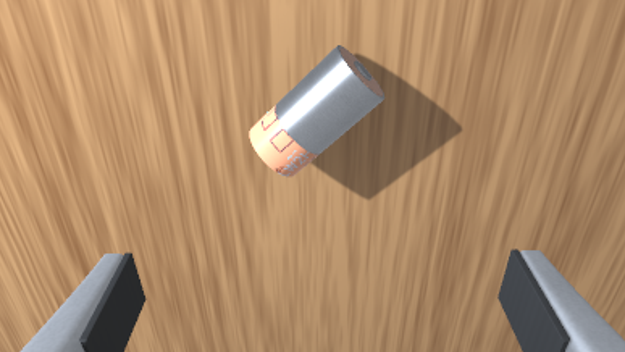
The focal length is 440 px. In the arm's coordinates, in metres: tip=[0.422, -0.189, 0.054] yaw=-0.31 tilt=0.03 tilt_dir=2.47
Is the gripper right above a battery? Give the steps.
Battery: pixel (315, 112)
Spot straight below the gripper: (322, 115)
Gap right in the image ≈ -0.003 m
Gap up in the image ≈ 0.001 m
Image right, in the arm's axes = (cos(yaw), sin(yaw)) = (cos(-0.31), sin(-0.31)) = (0.952, -0.305)
Image up, in the arm's axes = (-sin(yaw), cos(yaw)) = (0.305, 0.952)
Move = gap right × image right + gap up × image up = -0.003 × (0.952, -0.305) + 0.001 × (0.305, 0.952) = (-0.003, 0.002) m
Goal = tip + move = (0.422, -0.189) + (-0.003, 0.002) = (0.419, -0.187) m
Distance to move = √((-0.003)² + 0.002²) = 0.004 m
Lined up (within 0.02 m)? 0.004 < 0.02, so yes
